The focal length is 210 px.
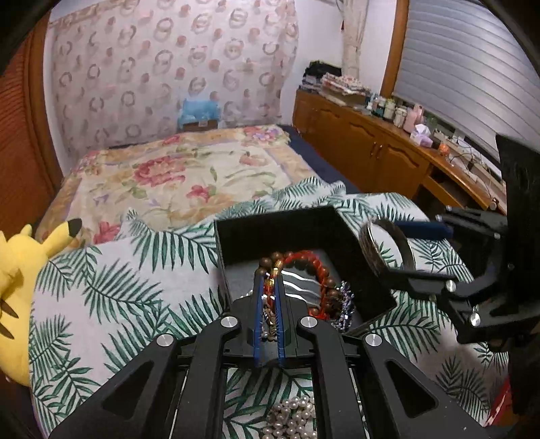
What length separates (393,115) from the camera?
4.129 ft

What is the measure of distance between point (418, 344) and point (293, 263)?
184mm

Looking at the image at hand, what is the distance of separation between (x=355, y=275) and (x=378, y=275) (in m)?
0.076

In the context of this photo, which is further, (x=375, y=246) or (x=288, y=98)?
(x=288, y=98)

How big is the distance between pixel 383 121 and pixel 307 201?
1.210m

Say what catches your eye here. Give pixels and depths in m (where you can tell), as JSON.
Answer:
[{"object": "red cord bracelet", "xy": [303, 260]}, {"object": "yellow plush toy", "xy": [13, 287]}, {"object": "open black box", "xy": [270, 232], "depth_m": 0.211}, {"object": "palm-leaf cloth", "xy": [118, 287], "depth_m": 0.177}, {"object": "pearl necklace", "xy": [290, 419]}, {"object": "wooden cabinet", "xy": [371, 152], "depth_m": 1.259}]

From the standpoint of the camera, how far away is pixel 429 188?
926 millimetres

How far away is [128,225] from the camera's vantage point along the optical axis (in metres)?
0.488

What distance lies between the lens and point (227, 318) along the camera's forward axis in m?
0.081

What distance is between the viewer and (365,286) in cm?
18.0

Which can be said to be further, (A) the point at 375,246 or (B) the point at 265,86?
(B) the point at 265,86

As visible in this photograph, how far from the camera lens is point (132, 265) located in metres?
0.199

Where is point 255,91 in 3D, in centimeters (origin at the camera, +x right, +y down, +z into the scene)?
(-13.4, -130.1, 163.3)

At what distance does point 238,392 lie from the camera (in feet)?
0.435

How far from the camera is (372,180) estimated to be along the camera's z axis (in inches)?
52.23

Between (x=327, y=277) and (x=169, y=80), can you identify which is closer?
(x=327, y=277)

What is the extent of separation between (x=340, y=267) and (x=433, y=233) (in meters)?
0.108

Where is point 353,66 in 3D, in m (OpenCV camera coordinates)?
(0.786, -1.532, 1.378)
